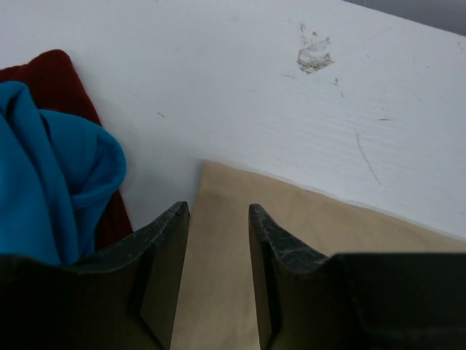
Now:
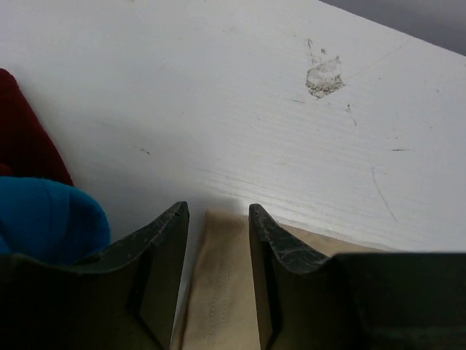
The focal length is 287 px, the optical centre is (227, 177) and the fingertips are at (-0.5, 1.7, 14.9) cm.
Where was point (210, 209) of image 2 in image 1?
[208, 159]
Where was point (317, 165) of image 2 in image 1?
[304, 130]
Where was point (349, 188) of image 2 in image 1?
[335, 151]
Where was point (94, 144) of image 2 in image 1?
[123, 109]
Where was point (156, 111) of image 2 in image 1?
[171, 84]
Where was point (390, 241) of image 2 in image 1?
[374, 201]
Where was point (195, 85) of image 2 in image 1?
[202, 64]
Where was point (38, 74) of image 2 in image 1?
[86, 56]
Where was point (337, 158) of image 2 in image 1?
[324, 125]
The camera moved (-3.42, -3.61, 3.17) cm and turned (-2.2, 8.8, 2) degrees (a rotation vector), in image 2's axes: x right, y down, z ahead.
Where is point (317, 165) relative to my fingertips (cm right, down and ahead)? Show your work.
Same point in image 1: (304, 130)
Lens distortion: small
Corrected for the turn = (304, 130) rotated by (2.2, -8.8, -2) degrees = (257, 118)
Parallax in x = 257 − 317 = -60 px
Pixels from centre = 257 − 227 = 30 px
Depth = (focal length × move right − pixels from centre × move ahead) ÷ parallax = (287 × (-3.42) − 30 × 3.17) ÷ (-60) = (-981.54 − 95.1) ÷ (-60) = -1076.64 ÷ (-60) = 17.9 cm
Right of the camera = (x − centre x) × depth ÷ focal length = (317 − 227) × 17.9 ÷ 287 = 5.6 cm
Down from the camera = (y − centre y) × depth ÷ focal length = (165 − 177) × 17.9 ÷ 287 = -0.7 cm
From the fingertips = (right, down, depth) − fingertips = (5.6, -0.7, 17.9) − (-0.5, 1.7, 14.9) = (6.1, -2.4, 3.0) cm
Would the fingertips close on that exact spot? no
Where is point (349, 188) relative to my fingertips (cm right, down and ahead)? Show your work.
Same point in image 1: (335, 151)
Lens distortion: small
Corrected for the turn = (335, 151) rotated by (2.2, -8.8, -2) degrees = (286, 138)
Parallax in x = 286 − 349 = -63 px
Pixels from centre = 286 − 227 = 59 px
Depth = (focal length × move right − pixels from centre × move ahead) ÷ parallax = (287 × (-3.42) − 59 × 3.17) ÷ (-63) = (-981.54 − 187.03) ÷ (-63) = -1168.57 ÷ (-63) = 18.5 cm
Right of the camera = (x − centre x) × depth ÷ focal length = (349 − 227) × 18.5 ÷ 287 = 7.9 cm
Down from the camera = (y − centre y) × depth ÷ focal length = (188 − 177) × 18.5 ÷ 287 = 0.7 cm
From the fingertips = (right, down, depth) − fingertips = (7.9, 0.7, 18.5) − (-0.5, 1.7, 14.9) = (8.4, -1.0, 3.6) cm
Would the fingertips close on that exact spot? no
